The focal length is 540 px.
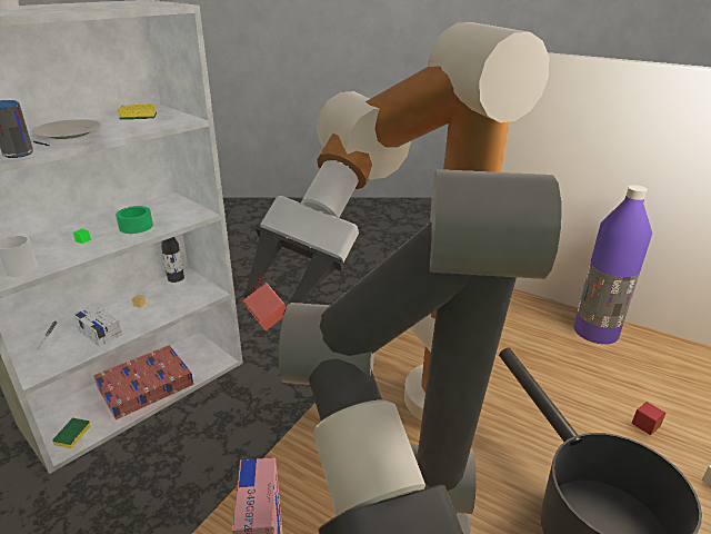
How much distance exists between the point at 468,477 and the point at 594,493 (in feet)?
0.875

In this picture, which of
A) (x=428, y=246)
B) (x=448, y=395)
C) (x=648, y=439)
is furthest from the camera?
(x=648, y=439)

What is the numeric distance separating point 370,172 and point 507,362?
36.3 centimetres

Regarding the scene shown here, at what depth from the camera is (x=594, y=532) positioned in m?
0.613

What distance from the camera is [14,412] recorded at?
1662mm

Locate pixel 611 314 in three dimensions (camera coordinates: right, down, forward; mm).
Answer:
(489, 90, 1025)

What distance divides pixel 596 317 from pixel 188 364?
1497mm

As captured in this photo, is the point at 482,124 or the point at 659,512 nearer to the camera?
the point at 482,124

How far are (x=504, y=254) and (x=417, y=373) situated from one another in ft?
1.990

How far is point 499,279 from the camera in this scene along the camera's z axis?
38.3 cm

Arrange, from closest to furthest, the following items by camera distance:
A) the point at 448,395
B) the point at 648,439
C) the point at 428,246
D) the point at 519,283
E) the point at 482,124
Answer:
1. the point at 428,246
2. the point at 448,395
3. the point at 482,124
4. the point at 648,439
5. the point at 519,283

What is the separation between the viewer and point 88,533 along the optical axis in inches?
56.98

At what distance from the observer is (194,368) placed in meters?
2.001

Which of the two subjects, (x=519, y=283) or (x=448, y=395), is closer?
(x=448, y=395)

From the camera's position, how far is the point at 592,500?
750 millimetres

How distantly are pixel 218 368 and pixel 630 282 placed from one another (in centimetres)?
147.9

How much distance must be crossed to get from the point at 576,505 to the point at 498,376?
27.1 cm

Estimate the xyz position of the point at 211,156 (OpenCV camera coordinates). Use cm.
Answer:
(-44.0, -33.8, 164.0)

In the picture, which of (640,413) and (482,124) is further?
(640,413)

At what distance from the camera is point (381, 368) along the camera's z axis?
0.990 m

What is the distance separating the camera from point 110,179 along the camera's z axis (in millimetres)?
1709

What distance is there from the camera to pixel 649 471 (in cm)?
72.4

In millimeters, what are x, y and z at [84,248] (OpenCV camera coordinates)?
(-770, -52, 1527)
